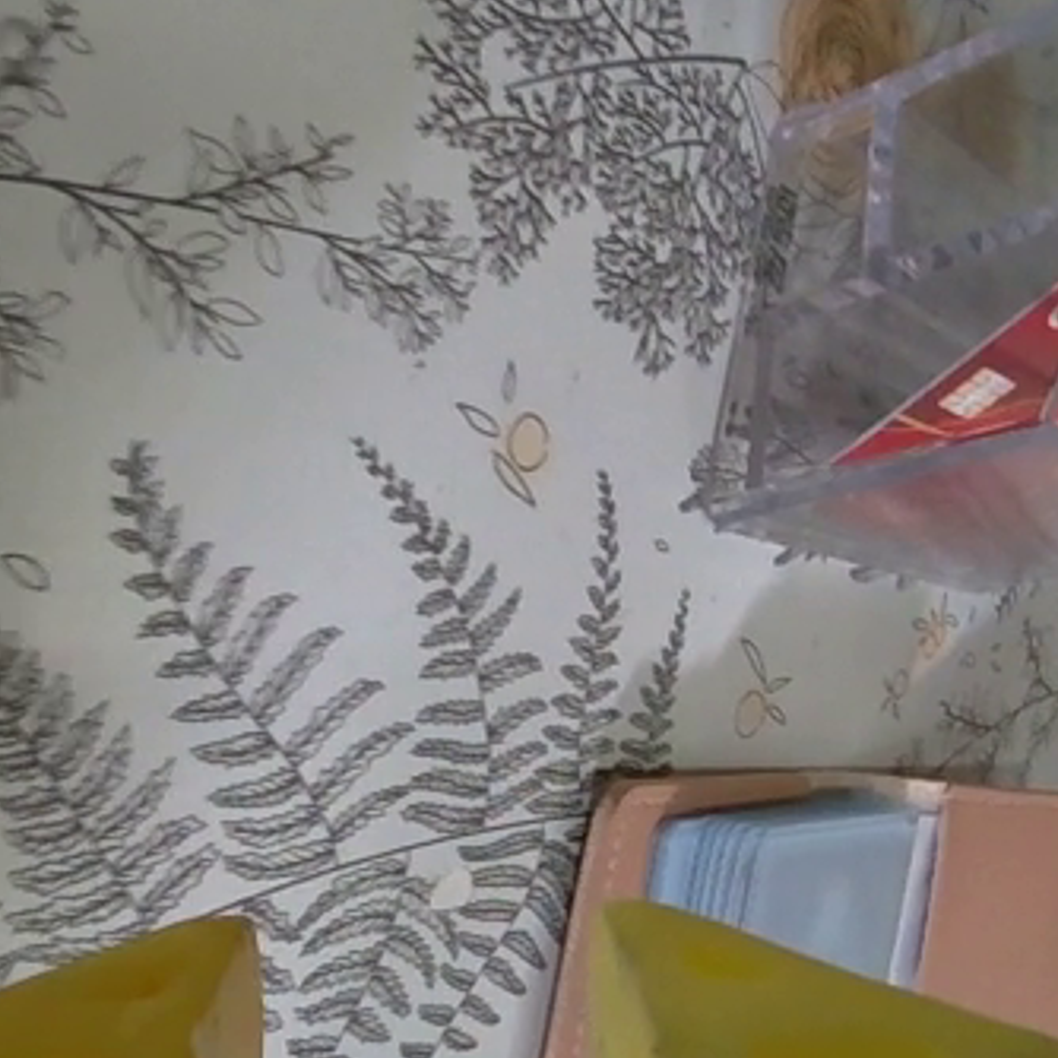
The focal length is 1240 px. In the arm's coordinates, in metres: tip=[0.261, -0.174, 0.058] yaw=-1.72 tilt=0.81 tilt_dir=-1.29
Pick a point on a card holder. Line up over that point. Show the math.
Card holder: pixel (1021, 856)
Spot straight below the gripper: (130, 819)
Gap right in the image: about 0.193 m
Gap up in the image: about -0.060 m
Image right, in the arm's axes = (cos(yaw), sin(yaw)) = (cos(-1.72), sin(-1.72)) = (-0.149, -0.989)
Image up, in the arm's axes = (-sin(yaw), cos(yaw)) = (0.989, -0.149)
Move = gap right * image right + gap up * image up = 0.193 * (-0.149, -0.989) + (-0.060) * (0.989, -0.149) = (-0.088, -0.182) m
New position = tip + move = (0.261, -0.174) + (-0.088, -0.182) = (0.173, -0.356) m
Distance to move = sqrt((-0.088)^2 + (-0.182)^2) = 0.202 m
Lined up before moving (within 0.02 m)? 0.202 >= 0.02, so no
